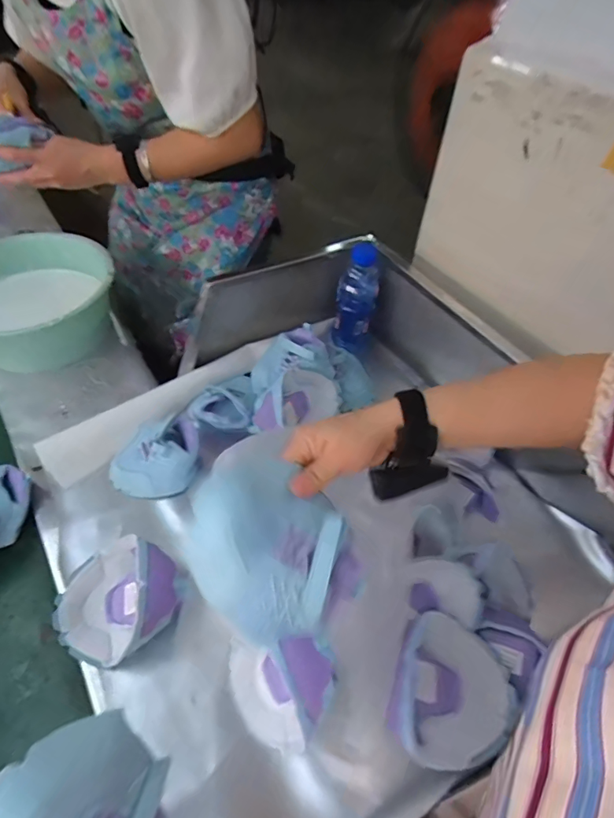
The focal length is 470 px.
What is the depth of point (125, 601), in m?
0.534
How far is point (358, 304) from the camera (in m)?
0.821
